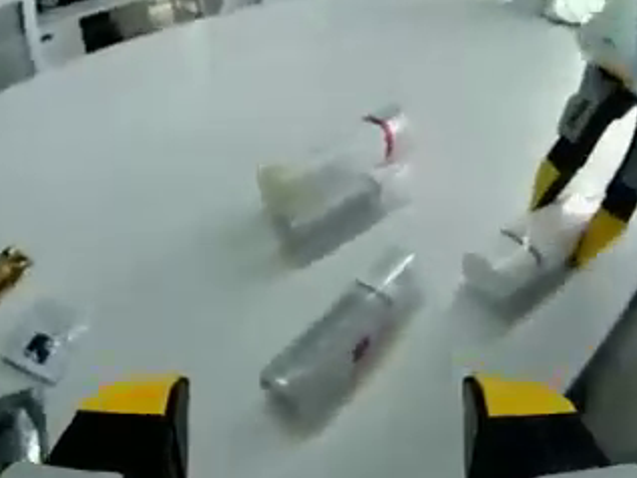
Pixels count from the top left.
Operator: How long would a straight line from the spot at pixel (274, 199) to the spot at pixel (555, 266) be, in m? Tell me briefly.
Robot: Just about 0.223m.
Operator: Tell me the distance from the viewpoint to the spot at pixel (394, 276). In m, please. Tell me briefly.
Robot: Roughly 0.256m from the viewpoint.
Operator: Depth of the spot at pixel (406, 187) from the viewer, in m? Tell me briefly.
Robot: Its depth is about 0.366m.
